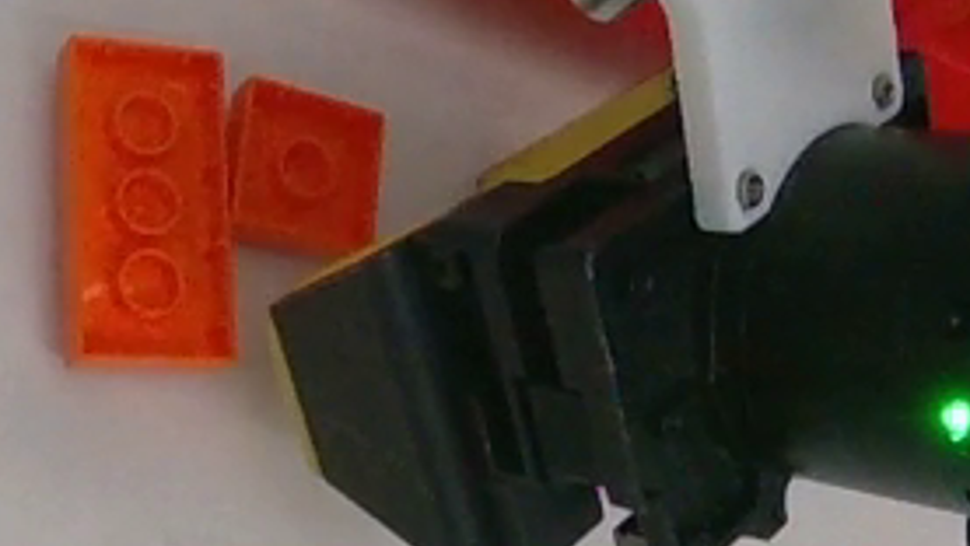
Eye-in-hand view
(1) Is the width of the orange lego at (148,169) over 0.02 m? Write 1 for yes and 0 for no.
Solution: 1
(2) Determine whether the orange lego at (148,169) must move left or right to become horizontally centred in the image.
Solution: right
